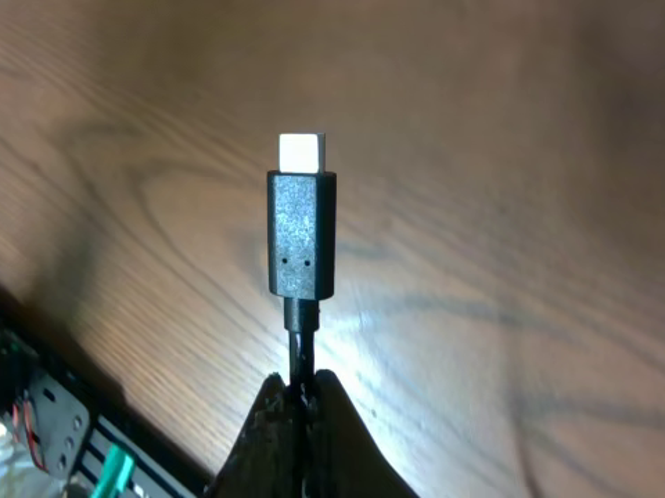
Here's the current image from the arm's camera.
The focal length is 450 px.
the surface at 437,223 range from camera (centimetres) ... 26.8
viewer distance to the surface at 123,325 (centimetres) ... 34.6
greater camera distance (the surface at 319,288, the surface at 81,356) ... surface at 81,356
